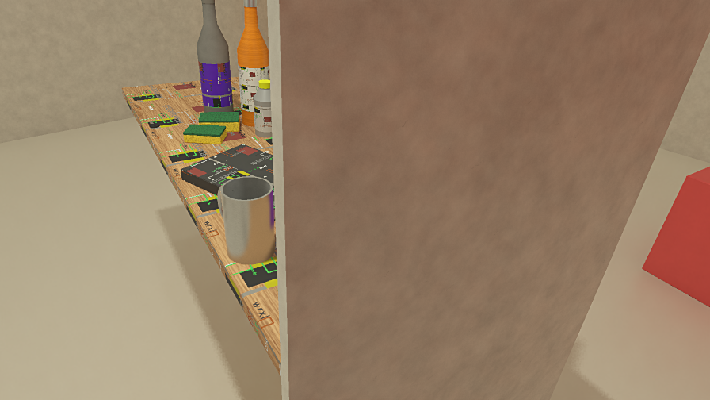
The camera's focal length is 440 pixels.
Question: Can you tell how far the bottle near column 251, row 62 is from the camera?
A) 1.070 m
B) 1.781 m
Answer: A

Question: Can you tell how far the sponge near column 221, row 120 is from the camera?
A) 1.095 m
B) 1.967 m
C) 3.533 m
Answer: A

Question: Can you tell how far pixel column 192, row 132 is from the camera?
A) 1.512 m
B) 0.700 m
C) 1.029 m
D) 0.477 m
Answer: C

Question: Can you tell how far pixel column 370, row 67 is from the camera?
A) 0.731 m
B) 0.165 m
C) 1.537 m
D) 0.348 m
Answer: D

